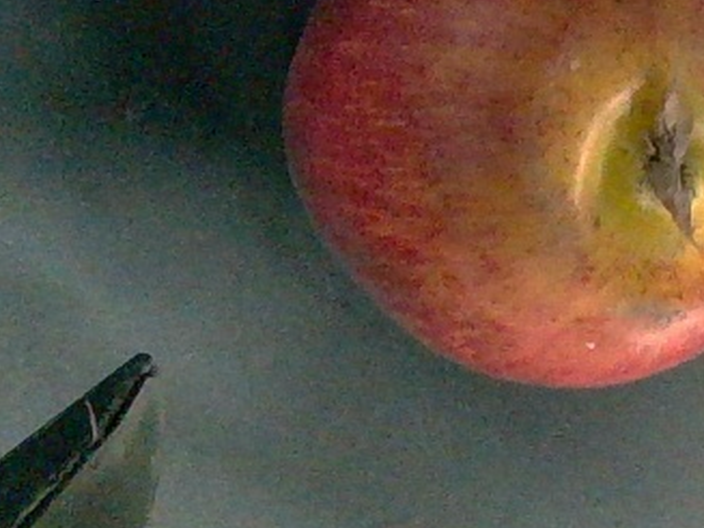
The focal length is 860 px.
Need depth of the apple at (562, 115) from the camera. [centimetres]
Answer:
9.4 centimetres.
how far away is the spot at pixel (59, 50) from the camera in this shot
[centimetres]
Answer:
13.8 centimetres.
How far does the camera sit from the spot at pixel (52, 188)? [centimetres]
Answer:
14.3 centimetres.
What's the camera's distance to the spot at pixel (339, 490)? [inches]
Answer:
6.8 inches.
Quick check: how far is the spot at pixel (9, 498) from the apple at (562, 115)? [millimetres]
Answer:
66 millimetres.
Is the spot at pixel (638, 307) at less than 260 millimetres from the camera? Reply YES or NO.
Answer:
YES.
